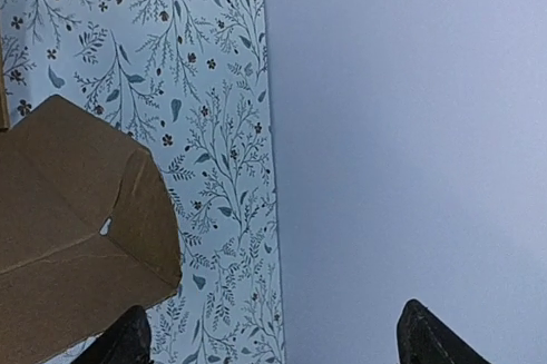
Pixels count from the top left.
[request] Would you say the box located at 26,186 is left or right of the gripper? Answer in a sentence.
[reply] To bring the tool in line with the box located at 26,186, nudge it left.
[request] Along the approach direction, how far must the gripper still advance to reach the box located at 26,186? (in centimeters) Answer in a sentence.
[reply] The box located at 26,186 lies ahead of the gripper tips, along the gripper axis, by 12.1 centimeters.
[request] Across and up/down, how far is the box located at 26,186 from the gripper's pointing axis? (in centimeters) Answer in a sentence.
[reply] Aligning the claw with the box located at 26,186 in the gripper frame takes 16.5 centimeters left and 4.0 centimeters down.
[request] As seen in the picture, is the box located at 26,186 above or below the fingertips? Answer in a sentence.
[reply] The box located at 26,186 appears above the fingertips in the picture.
